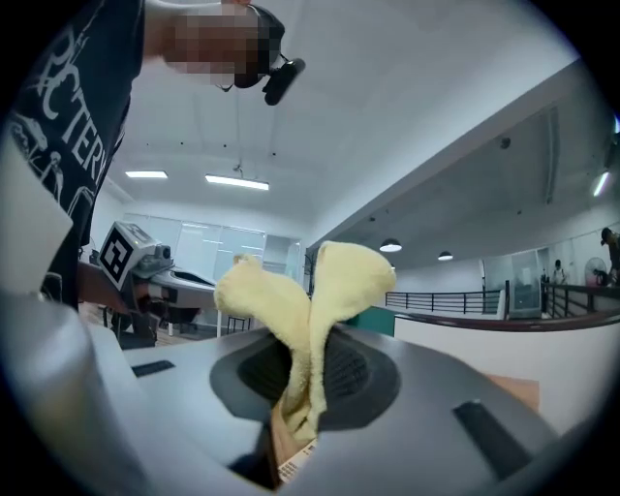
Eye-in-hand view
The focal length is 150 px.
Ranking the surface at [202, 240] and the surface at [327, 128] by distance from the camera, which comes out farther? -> The surface at [202, 240]
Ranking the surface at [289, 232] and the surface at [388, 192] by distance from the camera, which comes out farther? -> The surface at [289, 232]
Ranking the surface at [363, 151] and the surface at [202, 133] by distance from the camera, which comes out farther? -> The surface at [202, 133]
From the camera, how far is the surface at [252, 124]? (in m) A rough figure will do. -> ~2.1 metres
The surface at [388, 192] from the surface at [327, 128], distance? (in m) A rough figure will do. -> ~1.8 metres
